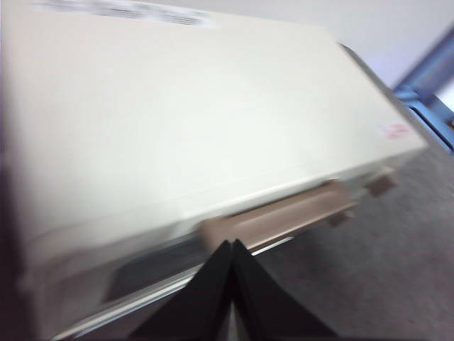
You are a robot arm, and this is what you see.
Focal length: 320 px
Which way is the oven near (176, 107), left or right of the gripper jaws?
left
Does the TCP fall short of the oven near (176, 107) after 10 in along its heading? (yes/no)
no
